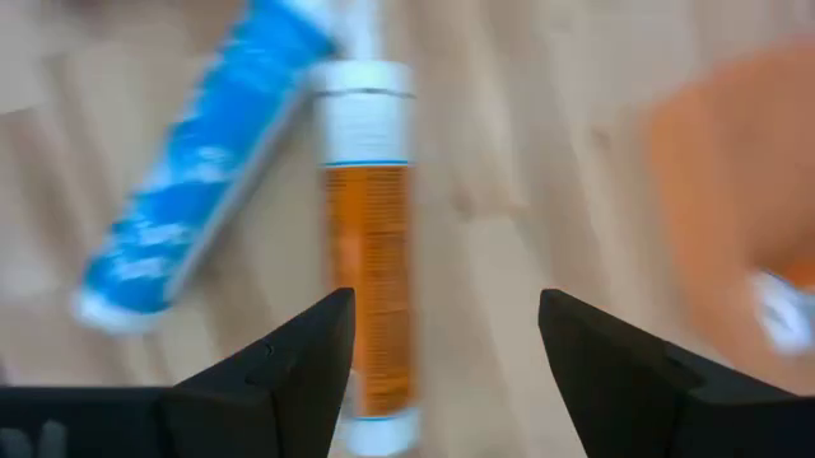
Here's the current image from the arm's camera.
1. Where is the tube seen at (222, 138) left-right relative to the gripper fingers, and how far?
From here, 10.5 centimeters to the left.
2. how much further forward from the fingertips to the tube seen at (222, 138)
Approx. 11.6 centimeters.
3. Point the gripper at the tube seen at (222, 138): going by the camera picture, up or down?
Shift up, then it points at the tube seen at (222, 138).
